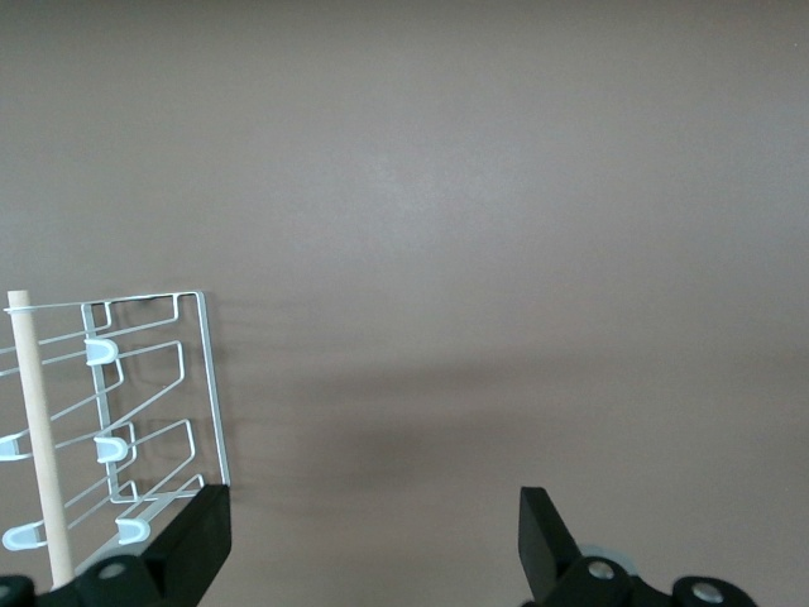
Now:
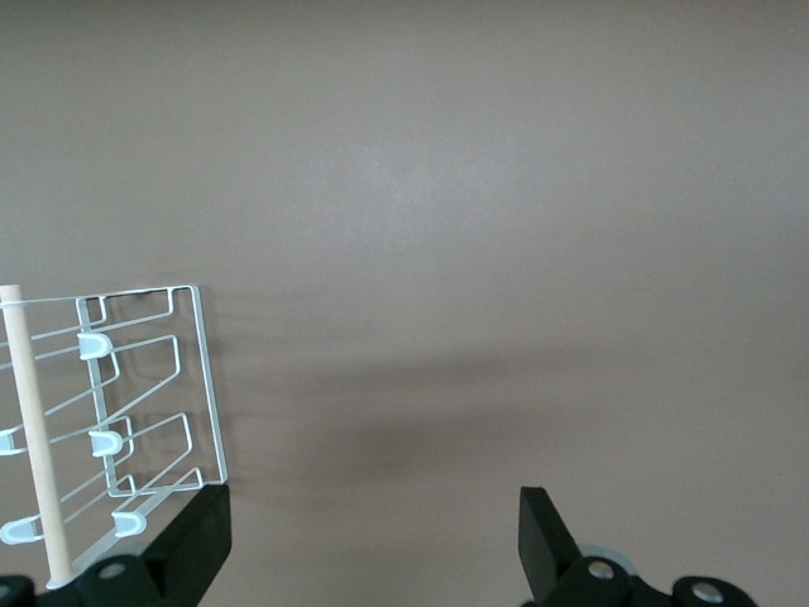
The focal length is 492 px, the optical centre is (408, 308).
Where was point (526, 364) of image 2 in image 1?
[530, 374]
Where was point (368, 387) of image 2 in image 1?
[372, 395]
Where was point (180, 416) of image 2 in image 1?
[183, 422]
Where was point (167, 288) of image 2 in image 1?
[172, 294]
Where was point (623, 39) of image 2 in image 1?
[629, 51]
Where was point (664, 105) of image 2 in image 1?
[669, 117]
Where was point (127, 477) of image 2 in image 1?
[129, 483]
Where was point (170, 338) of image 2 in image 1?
[174, 344]
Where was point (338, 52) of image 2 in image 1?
[345, 62]
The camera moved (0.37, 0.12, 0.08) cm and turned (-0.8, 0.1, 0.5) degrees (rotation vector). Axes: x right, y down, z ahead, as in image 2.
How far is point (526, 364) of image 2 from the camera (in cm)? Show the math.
Same point in image 1: (530, 374)
Lens distortion: small
Corrected for the turn = (530, 374) rotated by (0.8, -0.1, -0.5) degrees = (529, 366)
Disparity in x = 529 - 526 = 3 px, too small to triangulate
Depth by eye ~ 53.0 cm
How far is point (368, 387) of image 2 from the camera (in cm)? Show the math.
Same point in image 1: (372, 395)
Lens distortion: small
Corrected for the turn = (372, 395) rotated by (0.8, -0.1, -0.5) degrees = (372, 388)
Disparity in x = 372 - 368 = 4 px, too small to triangulate
Depth by eye ~ 53.7 cm
